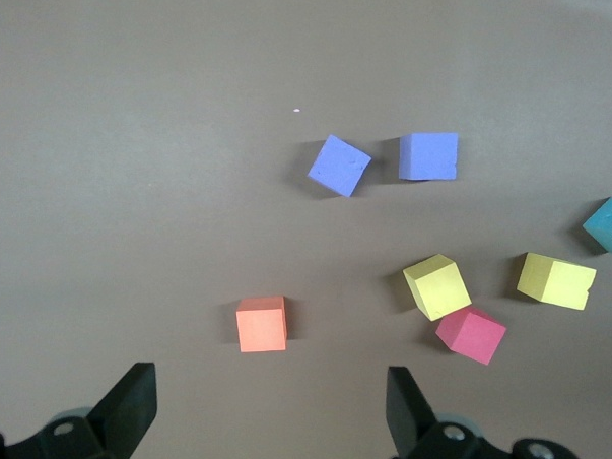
Q1. Should the hand be moved left or right to match up with the orange block at (260, 315)?
a. left
b. right
A1. a. left

Q2. Horizontal alignment with the yellow block at (438, 289) requires moving which way, left or right?
a. right
b. left
A2. a. right

